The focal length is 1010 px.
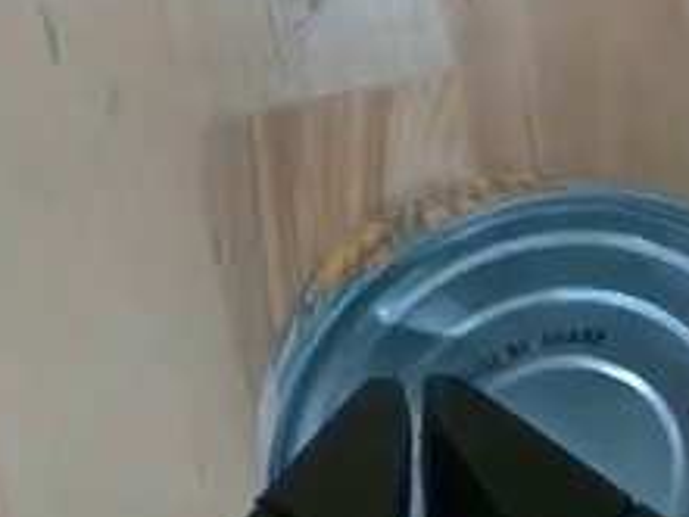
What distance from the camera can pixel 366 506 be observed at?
0.074m

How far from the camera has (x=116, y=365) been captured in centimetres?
16.2

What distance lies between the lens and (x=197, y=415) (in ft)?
0.543

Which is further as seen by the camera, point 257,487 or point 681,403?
point 257,487

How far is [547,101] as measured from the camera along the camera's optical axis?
161mm

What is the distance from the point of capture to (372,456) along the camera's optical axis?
84 millimetres

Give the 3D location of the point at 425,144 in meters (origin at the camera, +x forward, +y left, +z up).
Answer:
(0.160, -0.013, 0.018)

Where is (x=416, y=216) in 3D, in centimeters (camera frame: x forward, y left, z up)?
(16.2, -1.1, 0.7)

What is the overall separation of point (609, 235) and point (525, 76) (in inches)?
1.59

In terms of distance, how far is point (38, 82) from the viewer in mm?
151

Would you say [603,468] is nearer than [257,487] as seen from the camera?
Yes

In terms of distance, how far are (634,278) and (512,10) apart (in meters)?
0.051

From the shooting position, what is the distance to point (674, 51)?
162 mm

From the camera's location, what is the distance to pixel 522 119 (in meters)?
0.161

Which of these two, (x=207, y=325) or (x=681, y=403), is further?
(x=207, y=325)

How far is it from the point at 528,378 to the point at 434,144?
0.148 ft

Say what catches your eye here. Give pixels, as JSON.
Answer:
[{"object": "upright tuna can", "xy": [568, 415]}]
